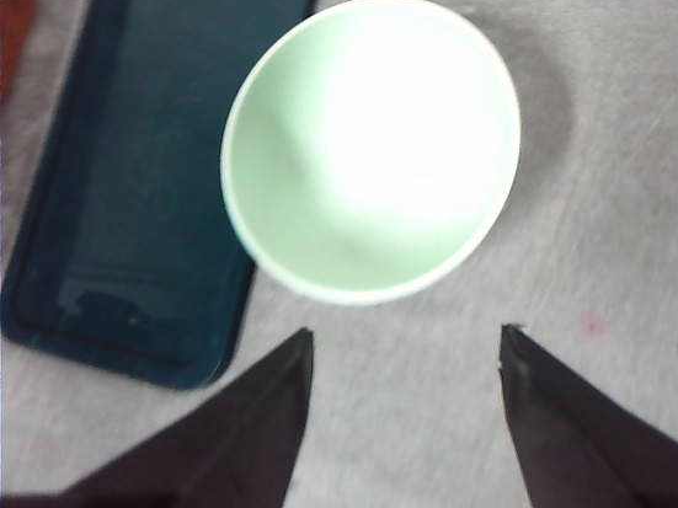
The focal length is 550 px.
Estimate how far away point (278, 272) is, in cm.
25.0
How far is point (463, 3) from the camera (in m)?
0.305
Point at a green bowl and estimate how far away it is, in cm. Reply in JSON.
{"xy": [370, 144], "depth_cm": 30.6}
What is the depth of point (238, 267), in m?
0.303
